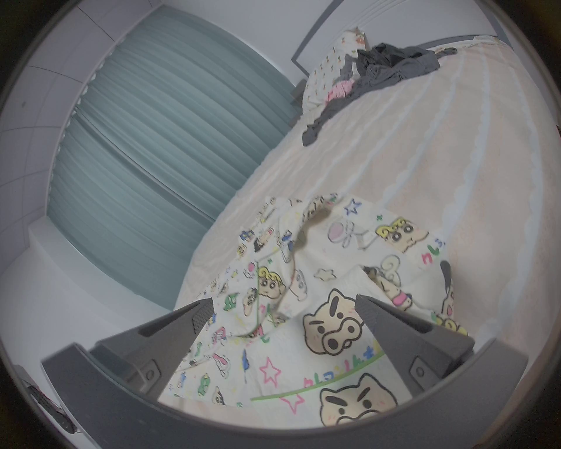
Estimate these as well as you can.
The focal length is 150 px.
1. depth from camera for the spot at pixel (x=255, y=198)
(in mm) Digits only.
623
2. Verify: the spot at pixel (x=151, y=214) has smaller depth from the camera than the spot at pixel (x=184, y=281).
no
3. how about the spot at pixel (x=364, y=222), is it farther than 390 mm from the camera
no
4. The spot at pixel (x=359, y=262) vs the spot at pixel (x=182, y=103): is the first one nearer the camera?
yes
